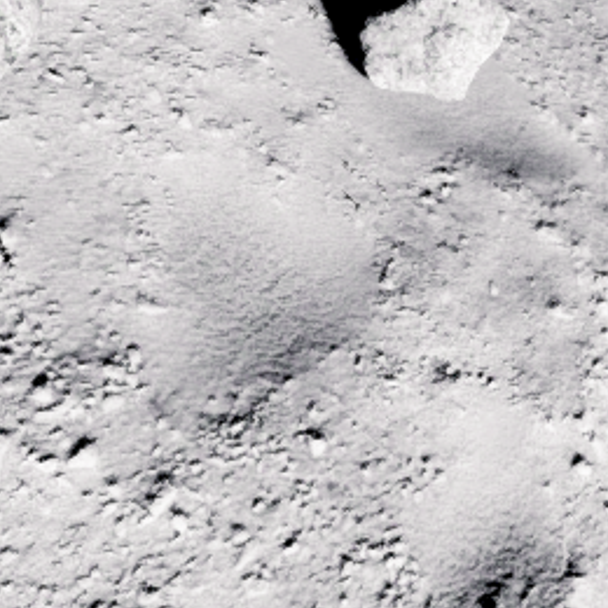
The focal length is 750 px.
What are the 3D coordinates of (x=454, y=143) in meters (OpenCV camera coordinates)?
(0.76, -0.81, 3.60)

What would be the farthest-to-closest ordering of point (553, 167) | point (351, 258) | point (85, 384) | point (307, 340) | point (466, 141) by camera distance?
point (553, 167) → point (466, 141) → point (351, 258) → point (307, 340) → point (85, 384)

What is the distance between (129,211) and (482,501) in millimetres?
1633

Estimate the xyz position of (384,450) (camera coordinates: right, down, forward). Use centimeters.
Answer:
(30, 49, 269)

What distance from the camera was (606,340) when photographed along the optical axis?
3466mm

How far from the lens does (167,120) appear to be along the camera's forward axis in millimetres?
2884

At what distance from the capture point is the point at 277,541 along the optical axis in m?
2.39

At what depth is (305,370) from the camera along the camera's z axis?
2.67 metres

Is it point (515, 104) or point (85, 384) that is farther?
point (515, 104)

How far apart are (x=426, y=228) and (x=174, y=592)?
1764mm

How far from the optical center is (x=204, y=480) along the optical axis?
2371mm

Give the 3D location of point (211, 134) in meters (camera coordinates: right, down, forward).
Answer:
(-0.35, -0.68, 2.95)

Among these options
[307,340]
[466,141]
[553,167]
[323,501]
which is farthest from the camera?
[553,167]

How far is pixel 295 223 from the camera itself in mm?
2937

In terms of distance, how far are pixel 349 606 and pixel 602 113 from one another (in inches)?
134

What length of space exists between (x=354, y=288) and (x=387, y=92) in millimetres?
1175

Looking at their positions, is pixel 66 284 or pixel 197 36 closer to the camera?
pixel 66 284

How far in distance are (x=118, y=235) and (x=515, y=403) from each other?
168cm

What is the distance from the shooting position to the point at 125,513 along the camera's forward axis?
2.24 metres

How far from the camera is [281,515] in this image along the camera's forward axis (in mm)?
2431

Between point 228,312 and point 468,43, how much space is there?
1719mm

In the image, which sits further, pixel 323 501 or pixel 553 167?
pixel 553 167

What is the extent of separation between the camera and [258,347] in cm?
263
